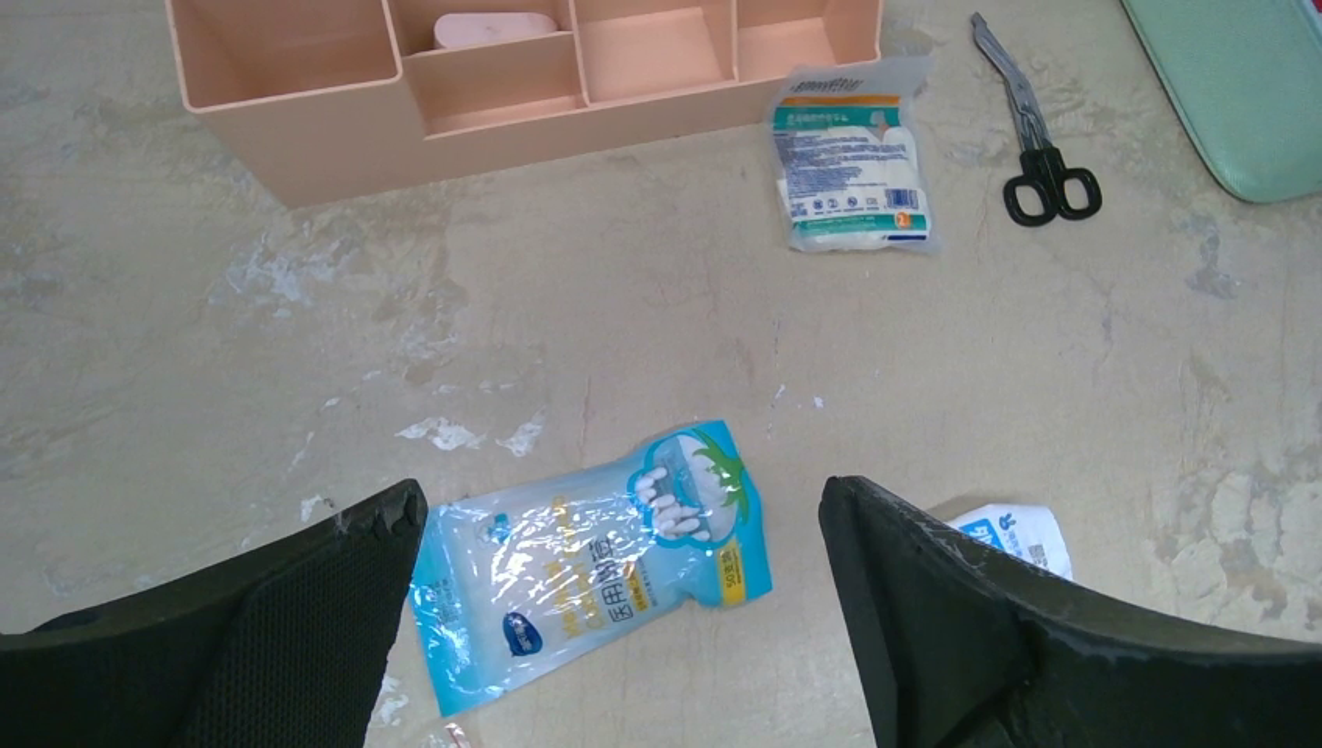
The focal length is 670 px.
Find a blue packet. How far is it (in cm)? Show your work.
Location: (566, 557)
Opposite edges: (416, 620), (759, 506)
Size in pixels = sqrt((759 - 416)^2 + (620 - 506)^2) = 361 px
Actual size: about 17.3 cm
Distance = focal length * actual size / size in pixels = 670 * 17.3 / 361 = 32.1 cm
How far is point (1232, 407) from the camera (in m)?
0.396
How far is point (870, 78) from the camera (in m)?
0.373
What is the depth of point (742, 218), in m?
0.377
